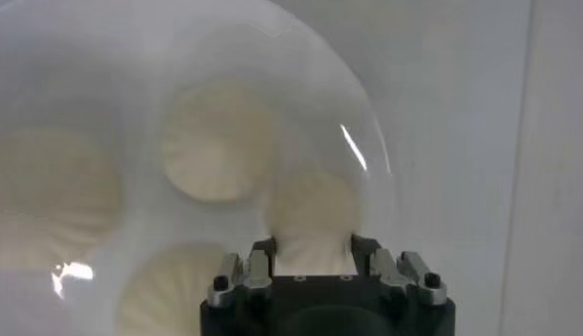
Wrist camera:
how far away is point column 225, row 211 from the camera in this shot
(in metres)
about 0.244 metres
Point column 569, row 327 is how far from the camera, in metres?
about 0.369 metres
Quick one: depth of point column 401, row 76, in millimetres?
about 290 millimetres
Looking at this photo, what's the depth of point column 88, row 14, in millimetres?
about 196 millimetres
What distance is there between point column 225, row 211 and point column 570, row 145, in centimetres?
about 40.1 centimetres
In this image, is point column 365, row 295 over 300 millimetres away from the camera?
no
